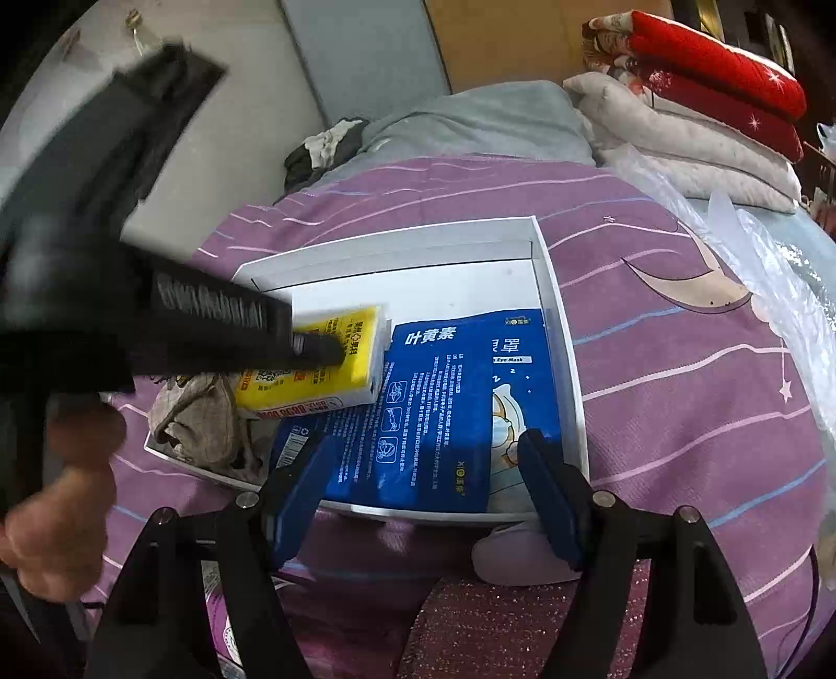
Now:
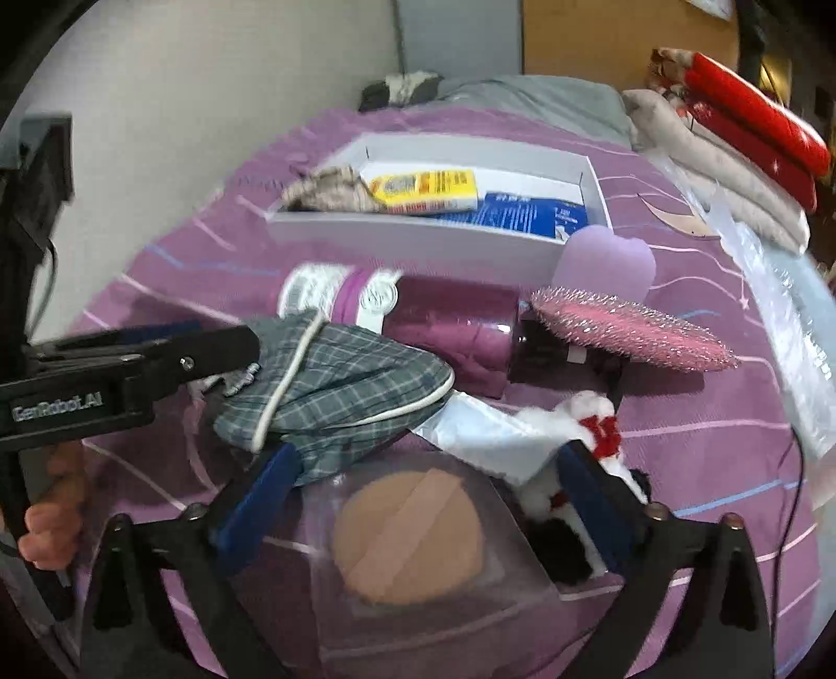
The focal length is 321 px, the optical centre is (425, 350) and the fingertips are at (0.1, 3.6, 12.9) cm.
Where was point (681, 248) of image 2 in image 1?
[701, 361]
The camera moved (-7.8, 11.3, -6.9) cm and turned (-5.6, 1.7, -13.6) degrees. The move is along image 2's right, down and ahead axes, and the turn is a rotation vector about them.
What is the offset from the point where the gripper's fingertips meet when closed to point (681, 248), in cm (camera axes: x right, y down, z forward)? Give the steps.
Match in image 1: (701, 361)
Lens distortion: too large to triangulate
Depth ≈ 20.0 cm
Right of the camera ≈ 21.9 cm
Down from the camera ≈ -8.7 cm
Offset = (right, down, depth) − fingertips = (21.9, -8.7, 20.0) − (0.1, 3.6, 12.9) = (21.8, -12.3, 7.1) cm
Between the fingers? no
